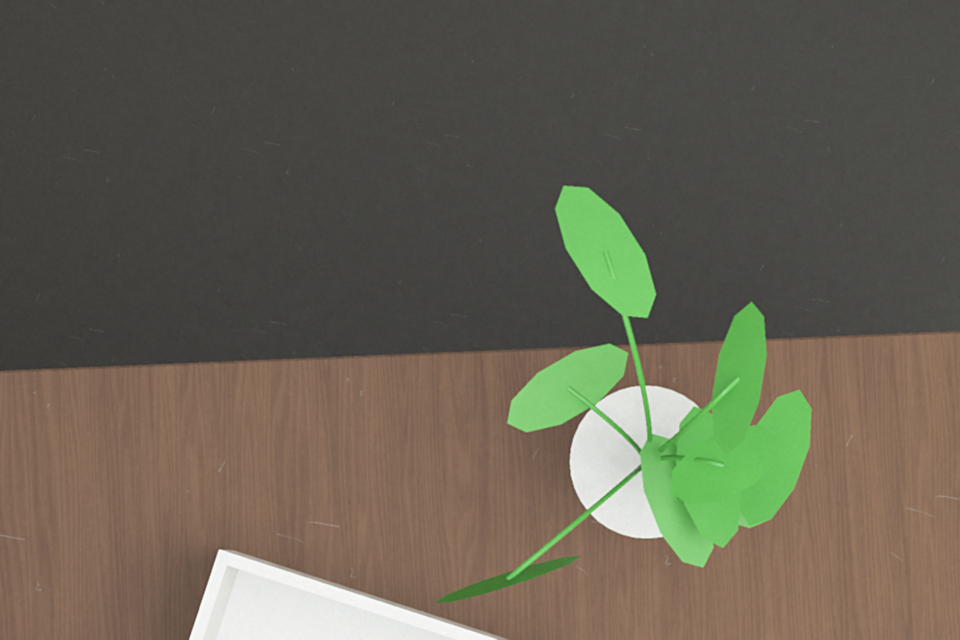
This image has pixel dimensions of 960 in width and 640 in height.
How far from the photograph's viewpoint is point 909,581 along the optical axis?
2270 mm

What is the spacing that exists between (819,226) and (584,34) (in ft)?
1.093

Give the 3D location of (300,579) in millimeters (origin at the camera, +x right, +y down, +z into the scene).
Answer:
(-140, 202, 2153)

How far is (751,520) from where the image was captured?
2.060 meters

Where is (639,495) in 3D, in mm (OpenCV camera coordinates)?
(125, 138, 2170)

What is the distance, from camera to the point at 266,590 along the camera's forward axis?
2269 millimetres

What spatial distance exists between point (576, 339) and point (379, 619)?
79.9cm

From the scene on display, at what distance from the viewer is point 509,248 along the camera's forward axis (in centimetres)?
301.9

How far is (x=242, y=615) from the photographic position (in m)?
2.267

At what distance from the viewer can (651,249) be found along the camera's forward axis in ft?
9.902

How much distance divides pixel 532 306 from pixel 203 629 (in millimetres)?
941

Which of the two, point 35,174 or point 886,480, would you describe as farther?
point 35,174

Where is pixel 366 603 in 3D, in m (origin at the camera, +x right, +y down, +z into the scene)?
(-0.088, 0.221, 2.151)

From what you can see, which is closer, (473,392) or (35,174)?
(473,392)

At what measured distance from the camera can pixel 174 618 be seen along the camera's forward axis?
2.270 m

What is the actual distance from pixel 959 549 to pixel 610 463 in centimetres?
31.8

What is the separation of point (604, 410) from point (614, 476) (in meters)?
0.053

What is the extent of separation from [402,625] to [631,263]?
0.491m

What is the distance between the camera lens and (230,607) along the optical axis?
226.8 centimetres

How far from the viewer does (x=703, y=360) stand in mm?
2287
